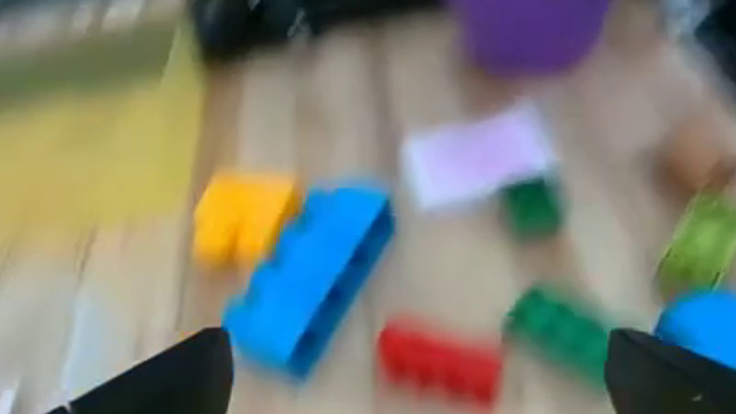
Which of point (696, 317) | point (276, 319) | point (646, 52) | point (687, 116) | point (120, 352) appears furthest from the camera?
point (646, 52)

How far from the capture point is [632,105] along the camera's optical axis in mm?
444

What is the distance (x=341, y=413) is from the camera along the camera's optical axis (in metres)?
0.32

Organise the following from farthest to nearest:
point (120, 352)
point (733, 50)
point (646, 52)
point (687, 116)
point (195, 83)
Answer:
1. point (733, 50)
2. point (195, 83)
3. point (646, 52)
4. point (687, 116)
5. point (120, 352)

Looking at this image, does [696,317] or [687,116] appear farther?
[687,116]

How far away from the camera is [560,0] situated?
0.42 m

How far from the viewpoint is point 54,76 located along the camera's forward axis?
0.57 m

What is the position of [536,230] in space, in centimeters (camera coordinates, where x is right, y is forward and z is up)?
(10.4, 36.8, -1.5)

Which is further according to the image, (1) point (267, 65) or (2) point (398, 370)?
(1) point (267, 65)

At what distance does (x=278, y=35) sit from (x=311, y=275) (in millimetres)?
315

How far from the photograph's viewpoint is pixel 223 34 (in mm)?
580

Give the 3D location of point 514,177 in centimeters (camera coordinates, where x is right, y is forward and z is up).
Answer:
(9.4, 38.4, 1.8)

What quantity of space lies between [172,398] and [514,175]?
1.097ft

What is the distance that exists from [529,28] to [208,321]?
304mm

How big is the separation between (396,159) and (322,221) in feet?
0.33

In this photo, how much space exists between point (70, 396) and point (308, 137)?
0.26 meters

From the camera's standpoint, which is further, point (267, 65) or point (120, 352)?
point (267, 65)

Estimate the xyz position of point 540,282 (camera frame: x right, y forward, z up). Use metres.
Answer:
(0.103, 0.352, -0.045)

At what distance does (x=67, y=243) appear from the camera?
1.489ft

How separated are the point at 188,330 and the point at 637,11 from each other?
449 millimetres

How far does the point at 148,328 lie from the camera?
0.38 metres

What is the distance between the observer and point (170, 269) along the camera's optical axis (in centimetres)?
41.6

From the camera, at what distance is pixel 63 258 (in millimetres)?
443
